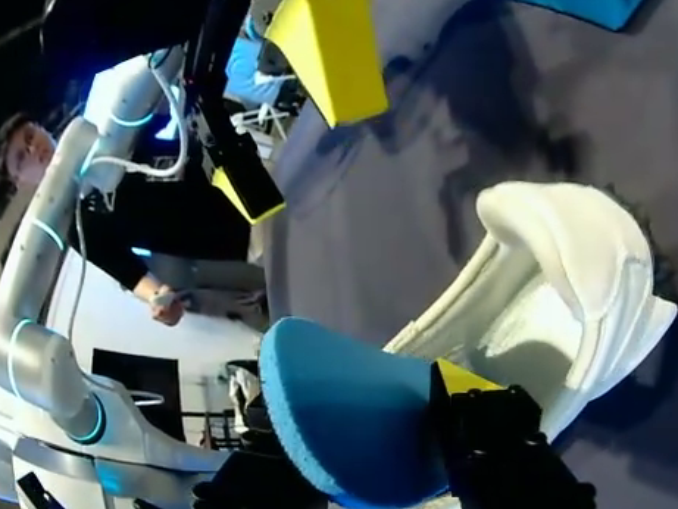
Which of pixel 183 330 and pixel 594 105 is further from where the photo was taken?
pixel 183 330

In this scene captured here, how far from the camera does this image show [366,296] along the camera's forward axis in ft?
1.082

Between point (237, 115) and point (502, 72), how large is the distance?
14.040 feet

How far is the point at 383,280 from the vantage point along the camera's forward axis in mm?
310

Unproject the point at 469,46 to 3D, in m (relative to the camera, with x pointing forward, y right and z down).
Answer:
(0.244, 0.124, -0.215)

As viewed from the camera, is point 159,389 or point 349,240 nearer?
point 349,240

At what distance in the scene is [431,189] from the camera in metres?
0.268

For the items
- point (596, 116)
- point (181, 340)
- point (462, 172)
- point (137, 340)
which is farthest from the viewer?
point (181, 340)

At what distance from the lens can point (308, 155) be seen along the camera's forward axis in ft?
1.938

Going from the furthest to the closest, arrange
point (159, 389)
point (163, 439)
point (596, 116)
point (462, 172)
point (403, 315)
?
point (159, 389), point (163, 439), point (403, 315), point (462, 172), point (596, 116)

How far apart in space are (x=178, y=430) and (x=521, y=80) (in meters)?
2.681

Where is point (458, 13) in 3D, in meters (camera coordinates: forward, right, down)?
(0.266, 0.126, -0.288)

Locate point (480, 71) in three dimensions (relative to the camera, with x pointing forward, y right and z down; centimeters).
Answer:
(23.1, 12.5, -17.3)

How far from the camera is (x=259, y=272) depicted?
8.865ft

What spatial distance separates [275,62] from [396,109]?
2.350m

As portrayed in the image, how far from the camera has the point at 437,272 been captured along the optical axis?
24.6 centimetres

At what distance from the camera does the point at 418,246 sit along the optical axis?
0.272 m

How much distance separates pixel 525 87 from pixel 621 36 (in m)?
0.097

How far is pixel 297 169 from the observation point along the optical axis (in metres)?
0.630

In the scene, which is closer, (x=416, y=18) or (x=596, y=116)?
(x=596, y=116)

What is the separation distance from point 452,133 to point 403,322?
18.1 cm

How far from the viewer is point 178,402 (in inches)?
80.35

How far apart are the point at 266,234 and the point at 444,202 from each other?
566 millimetres
